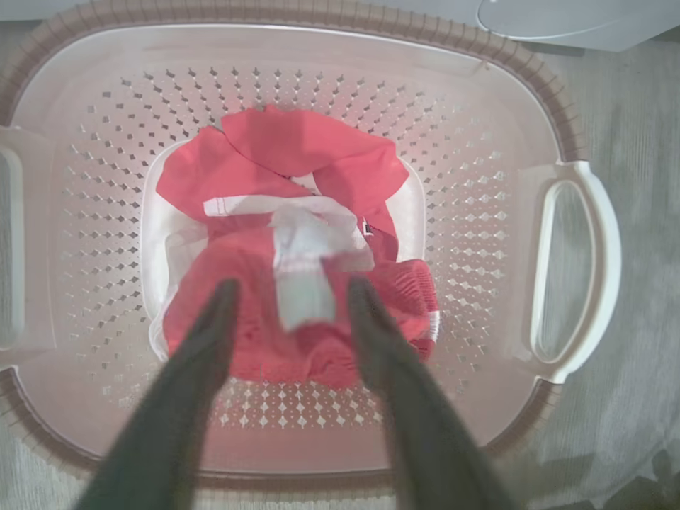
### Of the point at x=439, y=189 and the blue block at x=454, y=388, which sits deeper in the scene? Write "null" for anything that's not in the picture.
null

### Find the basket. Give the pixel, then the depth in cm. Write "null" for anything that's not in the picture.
x=276, y=18, 17.4 cm

